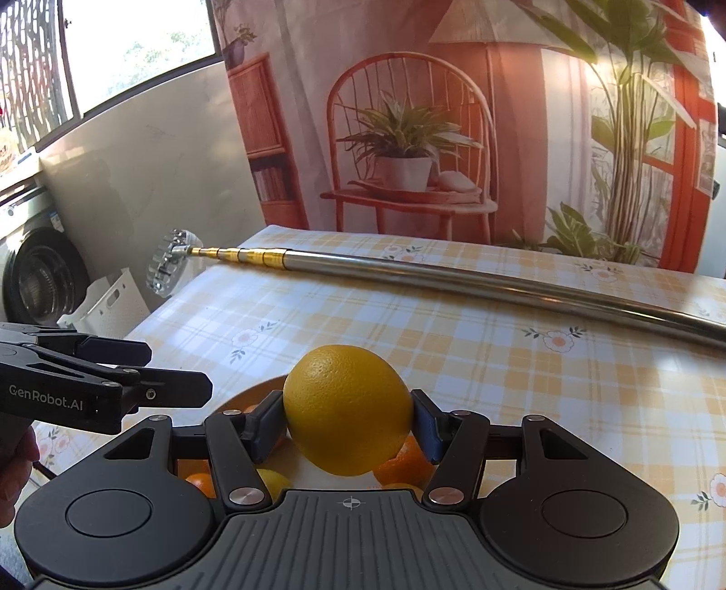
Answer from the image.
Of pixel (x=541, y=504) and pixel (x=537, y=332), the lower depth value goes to pixel (x=541, y=504).
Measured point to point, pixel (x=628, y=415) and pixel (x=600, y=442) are 4.0 cm apart.
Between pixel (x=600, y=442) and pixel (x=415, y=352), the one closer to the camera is pixel (x=600, y=442).
